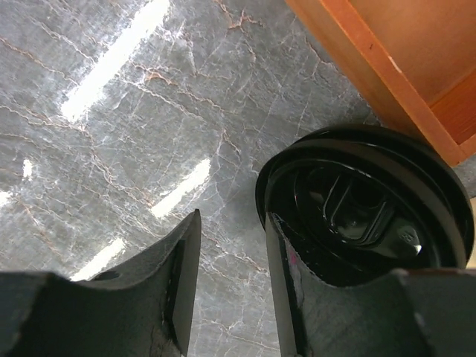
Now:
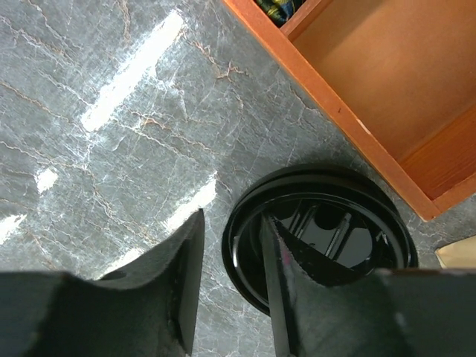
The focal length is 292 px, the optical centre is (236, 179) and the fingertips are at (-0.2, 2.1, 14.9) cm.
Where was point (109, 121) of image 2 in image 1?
[110, 76]
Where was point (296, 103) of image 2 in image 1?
[311, 56]
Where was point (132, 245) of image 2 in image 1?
[133, 213]
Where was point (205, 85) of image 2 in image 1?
[216, 35]
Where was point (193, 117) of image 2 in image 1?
[202, 71]
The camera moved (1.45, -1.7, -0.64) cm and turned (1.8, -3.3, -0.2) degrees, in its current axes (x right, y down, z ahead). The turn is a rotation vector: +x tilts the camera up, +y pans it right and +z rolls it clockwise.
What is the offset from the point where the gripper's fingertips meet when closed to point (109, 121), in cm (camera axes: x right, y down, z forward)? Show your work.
Same point in image 1: (110, 76)
Lens distortion: small
Corrected for the turn = (110, 76) rotated by (-1.8, 3.3, 0.2) degrees = (131, 88)
Disparity in y = 88 - 121 = -33 px
Pixels from centre = 88 - 179 = -91 px
Depth = (focal length * move down - pixels from centre * move ahead) / disparity = (292 * (-1.7) - (-91) * (-0.64)) / (-33) = (-496.4 - 58.24) / (-33) = -554.64 / (-33) = 16.8 cm
Right of the camera = (x - centre x) * depth / focal length = (109 - 236) * 16.8 / 292 = -7.3 cm
Down from the camera = (y - centre y) * depth / focal length = (121 - 179) * 16.8 / 292 = -3.3 cm
From the fingertips = (right, down, depth) - fingertips = (-7.3, -3.3, 16.8) - (-0.2, 2.1, 14.9) = (-7.1, -5.4, 1.9) cm
Is that point where the fingertips would close? no
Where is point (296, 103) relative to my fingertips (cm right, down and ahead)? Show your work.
Same point in image 1: (311, 56)
Lens distortion: small
Corrected for the turn = (311, 56) rotated by (-1.8, 3.3, 0.2) degrees = (329, 65)
Disparity in y = 65 - 103 = -38 px
Pixels from centre = 65 - 179 = -114 px
Depth = (focal length * move down - pixels from centre * move ahead) / disparity = (292 * (-1.7) - (-114) * (-0.64)) / (-38) = (-496.4 - 72.96) / (-38) = -569.36 / (-38) = 15.0 cm
Right of the camera = (x - centre x) * depth / focal length = (296 - 236) * 15.0 / 292 = 3.1 cm
Down from the camera = (y - centre y) * depth / focal length = (103 - 179) * 15.0 / 292 = -3.9 cm
From the fingertips = (right, down, depth) - fingertips = (3.1, -3.9, 15.0) - (-0.2, 2.1, 14.9) = (3.3, -6.0, 0.1) cm
Is that point where the fingertips would close? no
